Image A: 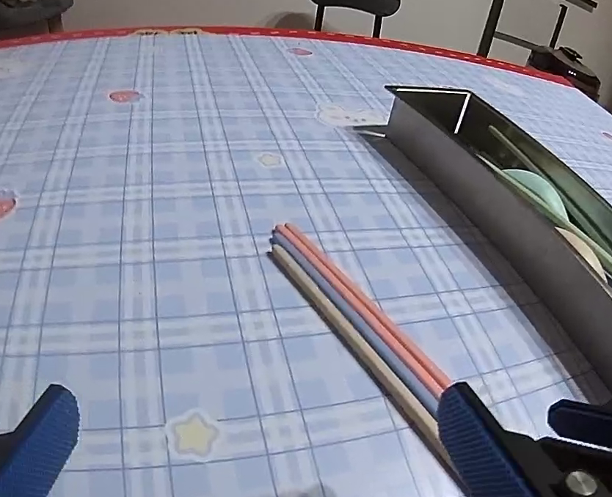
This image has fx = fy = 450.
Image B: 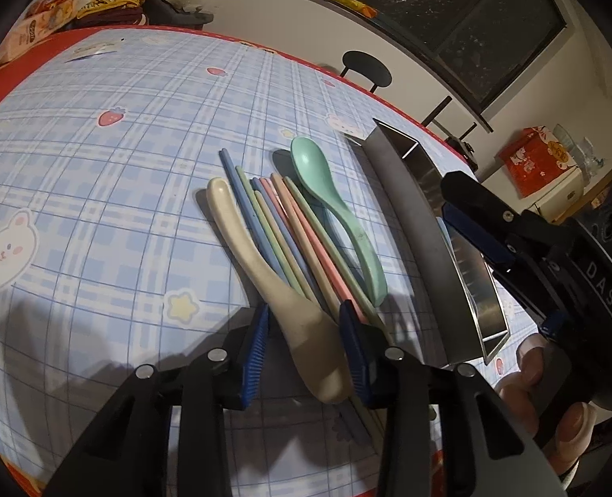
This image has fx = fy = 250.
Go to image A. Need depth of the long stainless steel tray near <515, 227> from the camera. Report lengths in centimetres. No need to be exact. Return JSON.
{"result_cm": 25}

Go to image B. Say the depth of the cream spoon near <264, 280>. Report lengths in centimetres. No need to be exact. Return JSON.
{"result_cm": 13}

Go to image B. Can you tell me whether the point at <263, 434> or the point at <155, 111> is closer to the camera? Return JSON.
{"result": "point at <263, 434>"}

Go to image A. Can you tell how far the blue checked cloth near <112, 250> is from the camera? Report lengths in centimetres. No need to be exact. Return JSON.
{"result_cm": 21}

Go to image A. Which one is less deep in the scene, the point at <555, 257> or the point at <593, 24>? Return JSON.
{"result": "point at <555, 257>"}

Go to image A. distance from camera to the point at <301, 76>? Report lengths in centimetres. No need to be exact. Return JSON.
{"result_cm": 42}

